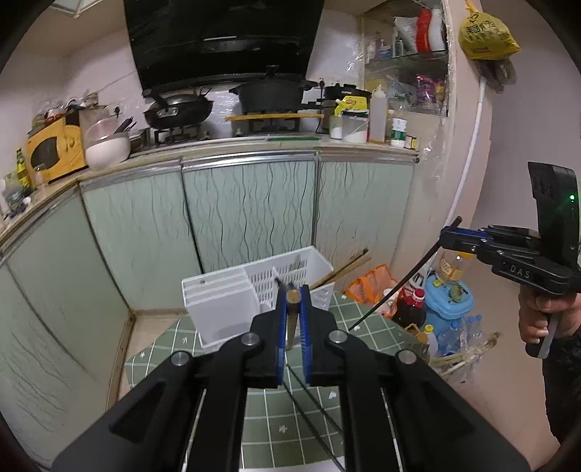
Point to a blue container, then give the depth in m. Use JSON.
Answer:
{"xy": [450, 301], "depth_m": 0.754}

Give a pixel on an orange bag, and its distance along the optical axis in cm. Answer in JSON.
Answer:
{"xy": [370, 287], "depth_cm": 86.3}

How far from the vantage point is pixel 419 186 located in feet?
2.63

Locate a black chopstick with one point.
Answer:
[396,287]

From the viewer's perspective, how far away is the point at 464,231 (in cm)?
18.1

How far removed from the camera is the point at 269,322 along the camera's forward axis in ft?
0.28

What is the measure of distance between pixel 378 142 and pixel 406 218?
14.29 inches

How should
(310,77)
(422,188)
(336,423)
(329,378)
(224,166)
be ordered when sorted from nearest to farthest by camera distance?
(329,378)
(336,423)
(224,166)
(422,188)
(310,77)

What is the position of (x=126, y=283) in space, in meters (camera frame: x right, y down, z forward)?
(-0.742, 0.190, 0.800)

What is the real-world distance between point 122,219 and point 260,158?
1.849 feet

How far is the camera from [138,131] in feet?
2.63

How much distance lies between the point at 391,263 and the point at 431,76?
0.95 meters

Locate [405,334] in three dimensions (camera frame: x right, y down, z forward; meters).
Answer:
(0.273, 0.222, 0.448)

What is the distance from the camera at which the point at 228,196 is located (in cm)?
72.3

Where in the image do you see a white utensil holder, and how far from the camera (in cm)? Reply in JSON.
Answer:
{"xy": [225, 305], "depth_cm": 31.4}

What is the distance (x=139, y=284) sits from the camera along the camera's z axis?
821 millimetres

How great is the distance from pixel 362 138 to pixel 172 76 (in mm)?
1008

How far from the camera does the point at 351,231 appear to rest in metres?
0.89

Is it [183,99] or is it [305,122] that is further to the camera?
[305,122]

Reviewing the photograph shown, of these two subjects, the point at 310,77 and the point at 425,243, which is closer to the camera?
the point at 425,243

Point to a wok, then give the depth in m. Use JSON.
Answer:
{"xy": [178, 111], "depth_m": 0.675}

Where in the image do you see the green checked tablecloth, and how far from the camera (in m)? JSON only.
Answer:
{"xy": [283, 418], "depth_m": 0.296}

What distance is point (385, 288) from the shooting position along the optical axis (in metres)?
0.90
